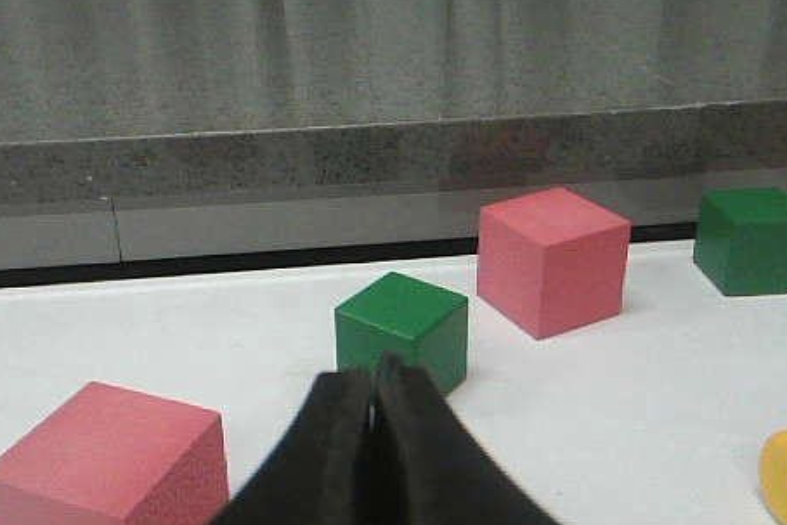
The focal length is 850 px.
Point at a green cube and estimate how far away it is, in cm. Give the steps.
Location: (403, 328)
Opposite edges: (336, 313), (467, 344)
Span in pixels = sqrt((467 - 336)^2 + (344 - 313)^2) = 135 px
Real span: about 6.7 cm
Distance = focal length * real span / span in pixels = 850 * 6.7 / 135 = 42.2 cm
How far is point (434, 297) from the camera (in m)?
0.417
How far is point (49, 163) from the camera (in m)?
0.500
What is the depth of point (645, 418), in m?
0.406
